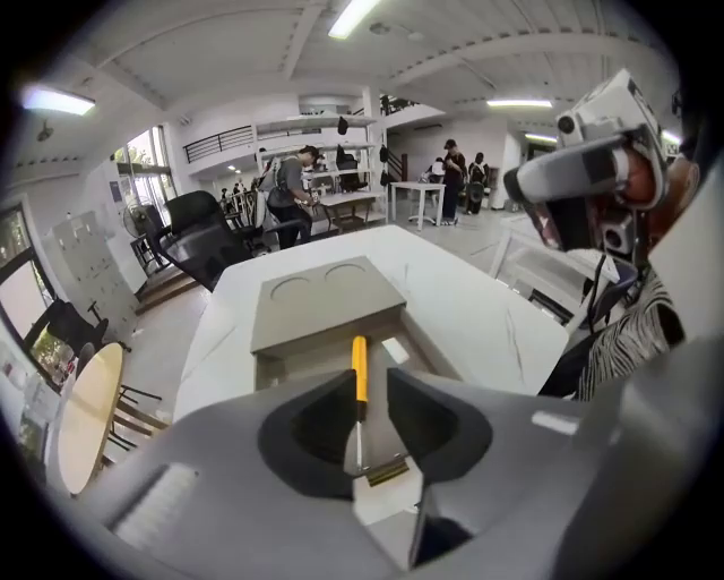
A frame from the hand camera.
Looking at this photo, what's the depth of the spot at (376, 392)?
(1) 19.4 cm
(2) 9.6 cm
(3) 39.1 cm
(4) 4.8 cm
1
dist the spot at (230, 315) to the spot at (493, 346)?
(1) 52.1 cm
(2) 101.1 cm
1
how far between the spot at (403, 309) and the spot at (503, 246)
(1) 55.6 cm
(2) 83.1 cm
2
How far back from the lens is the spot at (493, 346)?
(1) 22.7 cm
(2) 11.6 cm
1
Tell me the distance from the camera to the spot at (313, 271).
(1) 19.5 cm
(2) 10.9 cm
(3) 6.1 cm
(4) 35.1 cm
4
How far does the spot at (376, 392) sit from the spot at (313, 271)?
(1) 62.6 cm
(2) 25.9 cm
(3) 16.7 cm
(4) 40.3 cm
2
